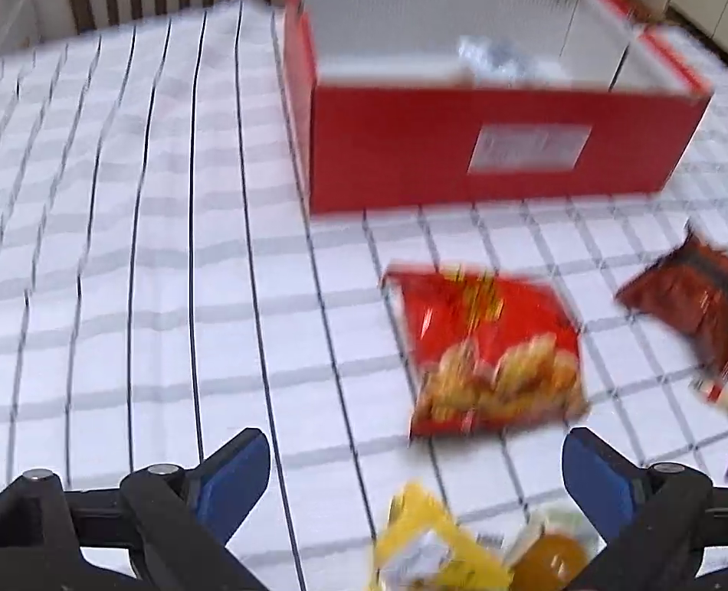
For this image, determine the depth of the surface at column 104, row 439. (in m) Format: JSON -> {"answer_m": 0.270}
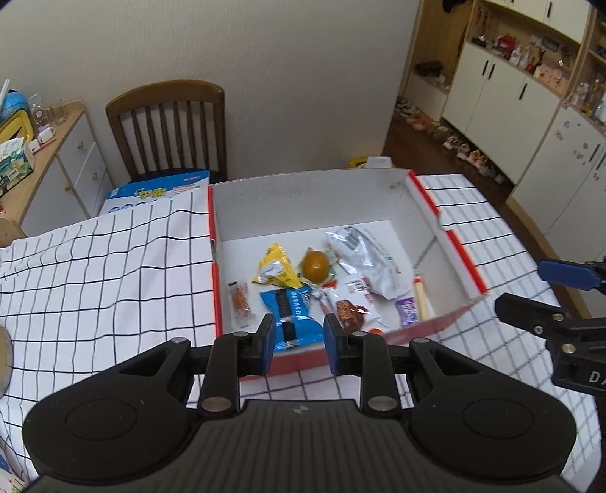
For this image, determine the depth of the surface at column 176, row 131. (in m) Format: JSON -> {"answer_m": 0.902}
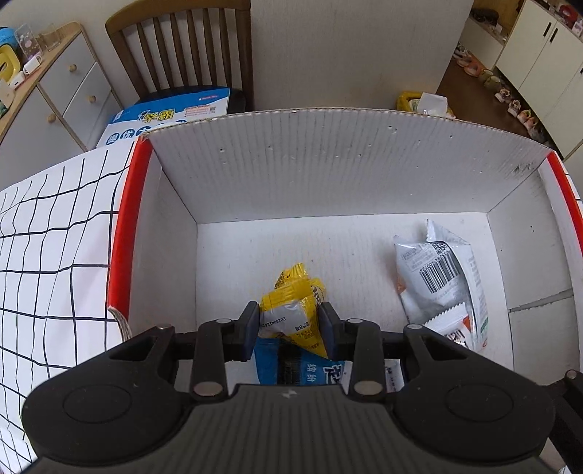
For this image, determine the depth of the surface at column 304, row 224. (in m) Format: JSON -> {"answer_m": 0.211}
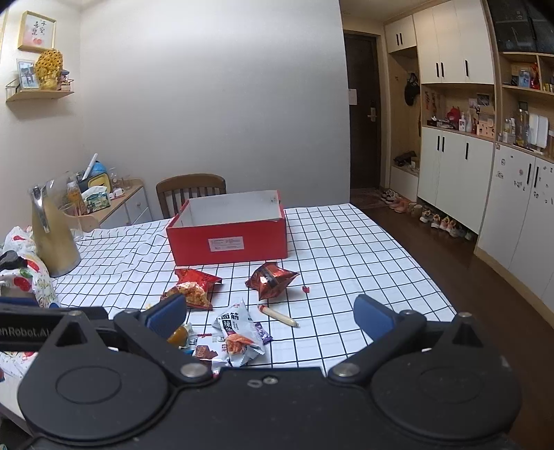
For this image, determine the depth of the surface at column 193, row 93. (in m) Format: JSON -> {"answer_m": 1.234}
